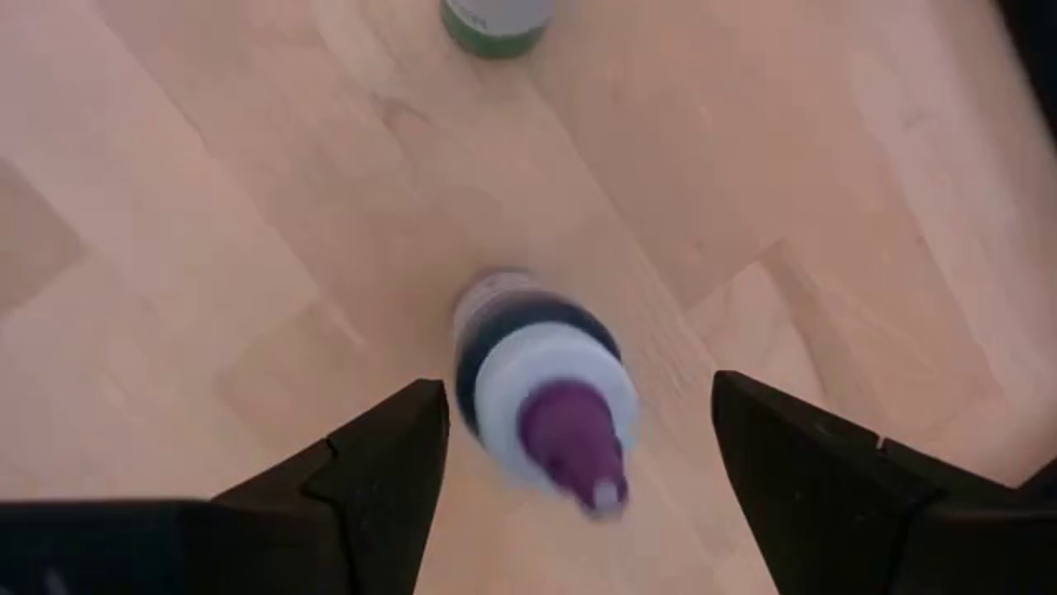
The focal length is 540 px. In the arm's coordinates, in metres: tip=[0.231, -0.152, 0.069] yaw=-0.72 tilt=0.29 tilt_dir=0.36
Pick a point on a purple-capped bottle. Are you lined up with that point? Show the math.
Purple-capped bottle: at (545, 389)
Going straight down, the gripper lands at: (583, 392)
Offset right in the image ≈ -0.009 m
Offset up in the image ≈ 0.004 m
Image right, in the arm's axes = (cos(yaw), sin(yaw)) = (cos(-0.72), sin(-0.72)) = (0.752, -0.659)
Image up, in the arm's axes = (-sin(yaw), cos(yaw)) = (0.659, 0.752)
Move = offset right × image right + offset up × image up = -0.009 × (0.752, -0.659) + 0.004 × (0.659, 0.752) = (-0.004, 0.009) m
Goal = tip + move = (0.231, -0.152) + (-0.004, 0.009) = (0.227, -0.143) m
Distance to move = √((-0.004)² + 0.009²) = 0.010 m
Lined up (within 0.02 m)? 0.010 < 0.02, so yes
